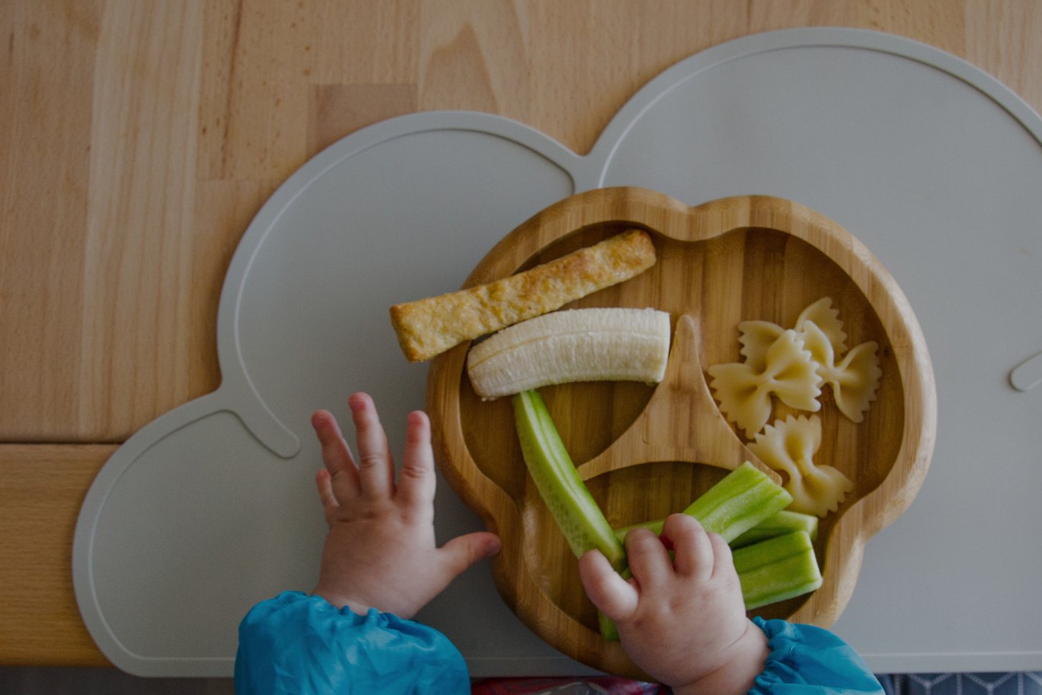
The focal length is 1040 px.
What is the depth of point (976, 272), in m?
0.44
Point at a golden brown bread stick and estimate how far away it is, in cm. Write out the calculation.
Position in the image: (518, 295)
Endpoints: (398, 336), (653, 248)
Apparent size = √((653 - 398)² + (336 - 248)²) = 270 px
Physical size ≈ 10.2 cm
Distance from the camera = focal length · physical size / apparent size = 1040 · 10.2 / 270 = 39.3 cm
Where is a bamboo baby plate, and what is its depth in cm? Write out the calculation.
Position in the image: (681, 410)
Endpoints: (471, 505), (899, 291)
Apparent size = √((899 - 471)² + (505 - 291)²) = 479 px
Physical size ≈ 18.5 cm
Distance from the camera = focal length · physical size / apparent size = 1040 · 18.5 / 479 = 40.2 cm
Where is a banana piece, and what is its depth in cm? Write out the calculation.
Position in the image: (572, 351)
Endpoints: (466, 366), (668, 336)
Apparent size = √((668 - 466)² + (366 - 336)²) = 204 px
Physical size ≈ 7.7 cm
Distance from the camera = focal length · physical size / apparent size = 1040 · 7.7 / 204 = 39.3 cm
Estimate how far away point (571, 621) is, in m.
0.39
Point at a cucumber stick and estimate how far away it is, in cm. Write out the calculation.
Position in the image: (562, 481)
Endpoints: (514, 395), (617, 568)
Apparent size = √((617 - 514)² + (568 - 395)²) = 201 px
Physical size ≈ 7.5 cm
Distance from the camera = focal length · physical size / apparent size = 1040 · 7.5 / 201 = 38.8 cm
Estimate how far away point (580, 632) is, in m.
0.39
